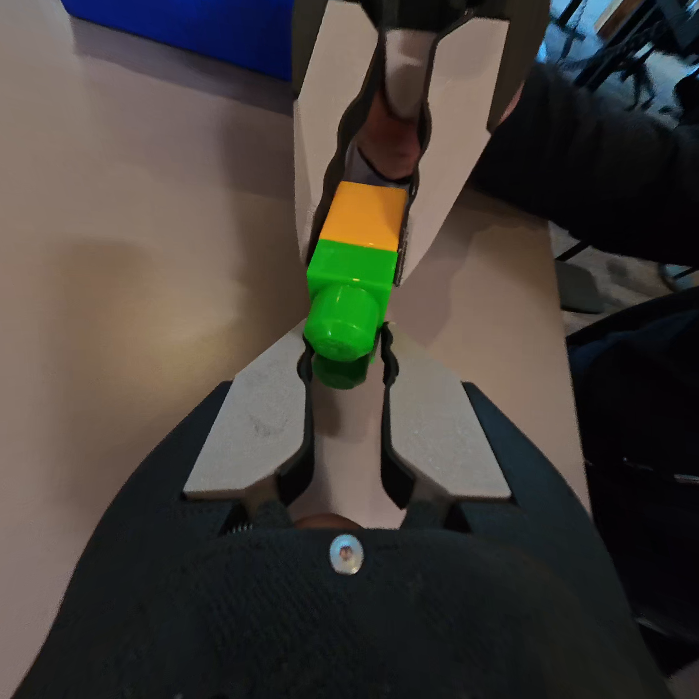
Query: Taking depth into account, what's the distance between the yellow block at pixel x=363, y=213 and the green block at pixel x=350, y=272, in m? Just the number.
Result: 0.032
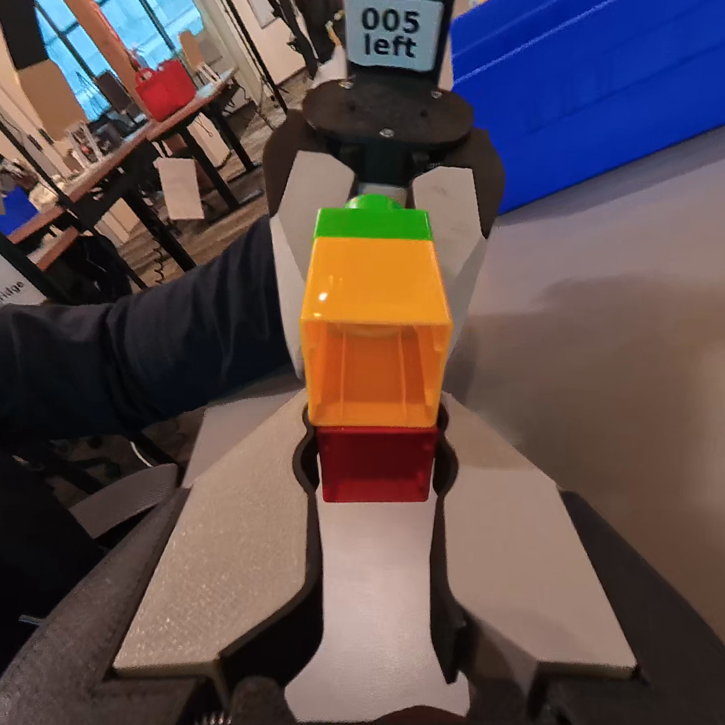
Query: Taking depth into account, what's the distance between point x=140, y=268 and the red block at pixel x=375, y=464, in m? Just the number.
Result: 4.515
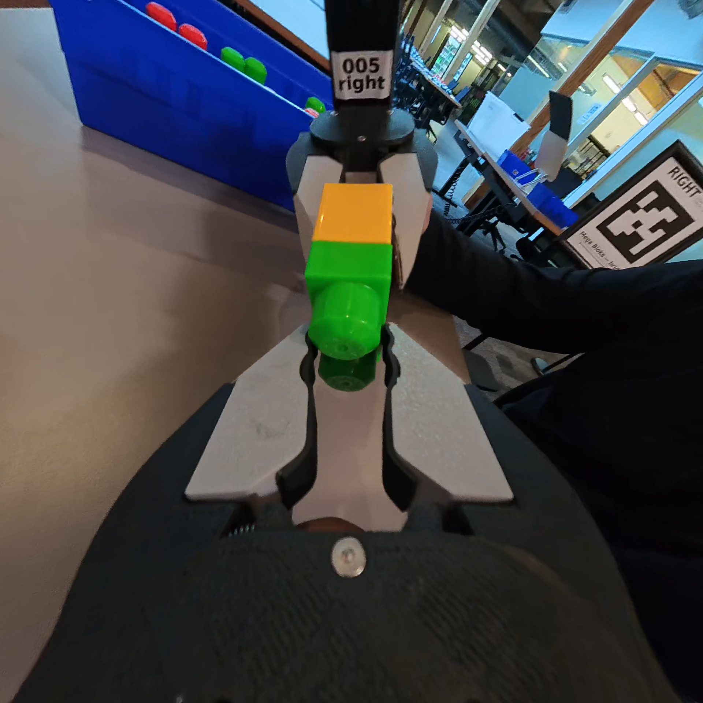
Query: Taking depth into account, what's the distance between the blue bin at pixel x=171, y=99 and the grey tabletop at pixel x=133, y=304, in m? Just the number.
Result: 0.196
